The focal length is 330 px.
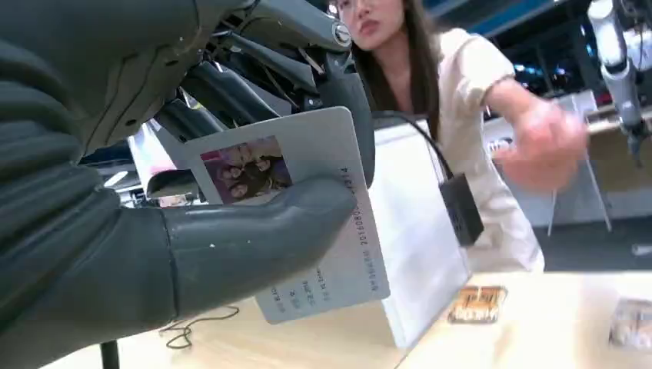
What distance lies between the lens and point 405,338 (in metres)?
0.37

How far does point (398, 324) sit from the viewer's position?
0.37 metres

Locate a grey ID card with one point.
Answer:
[347,257]

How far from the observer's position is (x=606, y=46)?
146.6 centimetres
